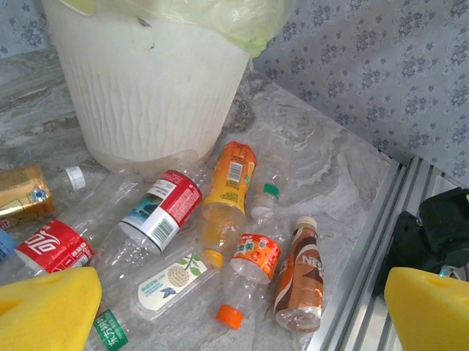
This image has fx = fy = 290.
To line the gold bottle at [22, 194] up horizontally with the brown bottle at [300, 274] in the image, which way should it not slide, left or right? left
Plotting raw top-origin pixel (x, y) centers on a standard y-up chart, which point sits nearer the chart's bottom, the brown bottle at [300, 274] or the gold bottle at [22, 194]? the gold bottle
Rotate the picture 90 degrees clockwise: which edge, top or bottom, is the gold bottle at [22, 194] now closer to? top
